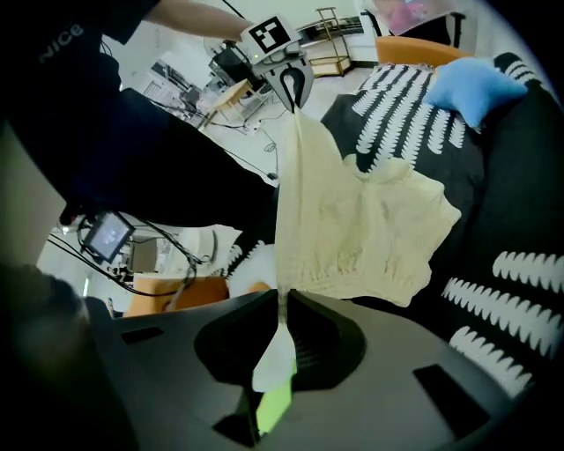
Nearer to camera: the surface at column 345, row 141, or the surface at column 300, row 103?
surface at column 300, row 103
distance from the surface at column 389, row 180 to the surface at column 180, row 290 in meters? Leave out the unit.
0.688
Estimate depth: the surface at column 180, row 290. I need it in meters. Leave out the unit.
0.356
Would you say the surface at column 218, row 279 sits under 0.6m away from the camera? Write 1 for yes and 0 for no.
1
Estimate the true distance between the surface at column 223, row 242 and the surface at column 300, row 103. I need it in meters. Leave out the unit.
1.215
distance camera the surface at column 223, row 242
I need it in meters. Leave out the unit.
1.190
Tell me how far into the scene the surface at column 336, row 128 sits, measured from the camera. I need it in meters. Leave out the unit.
0.365
